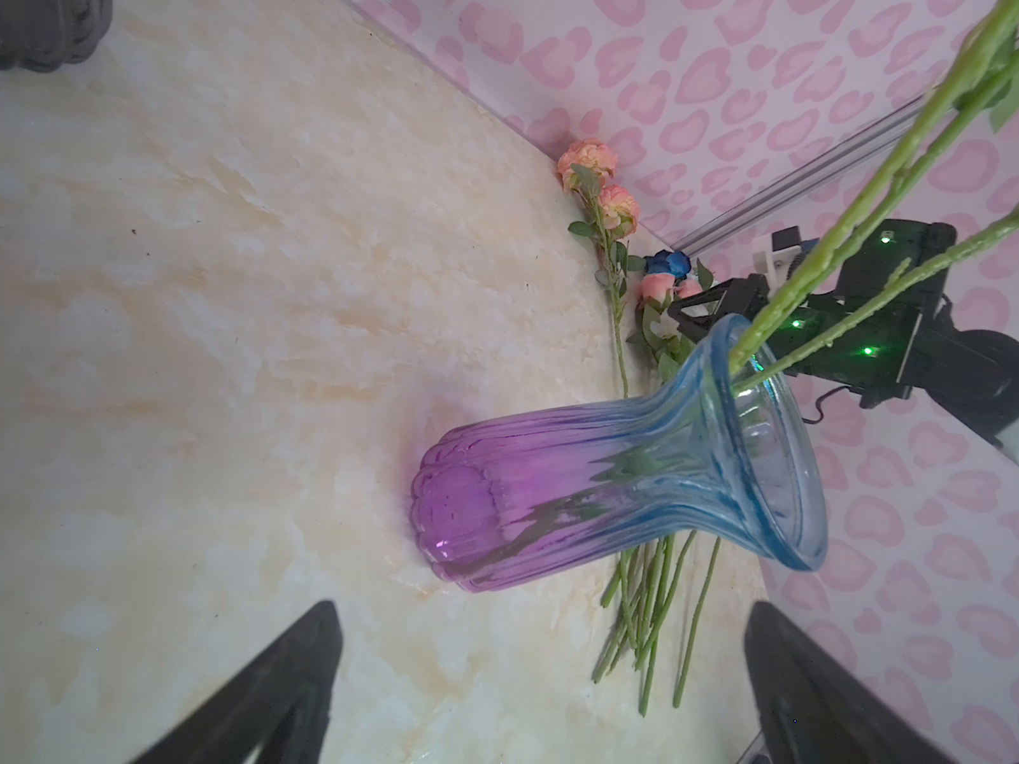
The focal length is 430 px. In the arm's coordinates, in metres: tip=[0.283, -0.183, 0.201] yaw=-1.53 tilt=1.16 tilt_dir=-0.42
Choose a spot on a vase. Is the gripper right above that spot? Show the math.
Vase: pixel (539, 491)
Where the gripper would land: (256, 631)
Gap right in the image ≈ 0.083 m
Gap up in the image ≈ 0.059 m
Image right, in the arm's axes = (cos(yaw), sin(yaw)) = (cos(-1.53), sin(-1.53)) = (0.041, -0.999)
Image up, in the arm's axes = (-sin(yaw), cos(yaw)) = (0.999, 0.041)
Move = gap right × image right + gap up × image up = 0.083 × (0.041, -0.999) + 0.059 × (0.999, 0.041) = (0.062, -0.080) m
Goal = tip + move = (0.283, -0.183) + (0.062, -0.080) = (0.345, -0.263) m
Length of the move = √(0.062² + (-0.080)²) = 0.101 m
Lined up (within 0.02 m)? 0.101 ≥ 0.02, so no
